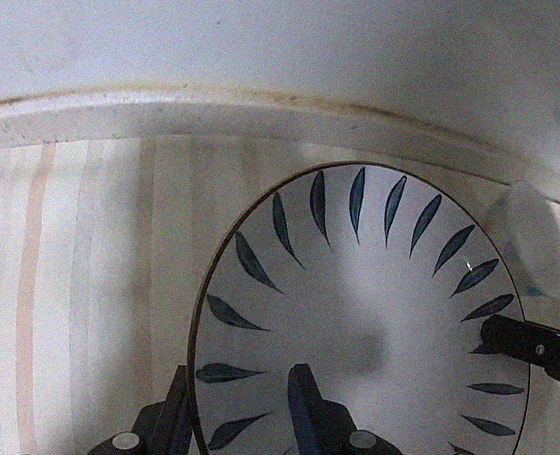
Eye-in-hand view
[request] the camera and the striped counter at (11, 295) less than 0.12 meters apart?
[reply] No
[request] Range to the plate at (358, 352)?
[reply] Roughly 0.186 meters
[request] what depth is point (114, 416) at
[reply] Roughly 0.180 meters
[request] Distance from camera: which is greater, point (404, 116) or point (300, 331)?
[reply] Point (404, 116)
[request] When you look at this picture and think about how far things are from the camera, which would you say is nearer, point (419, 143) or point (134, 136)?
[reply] Point (134, 136)
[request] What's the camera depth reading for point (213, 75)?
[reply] Roughly 0.271 meters
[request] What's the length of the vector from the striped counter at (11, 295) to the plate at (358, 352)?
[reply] Roughly 0.241 meters
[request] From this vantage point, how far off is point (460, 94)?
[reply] Roughly 0.297 meters
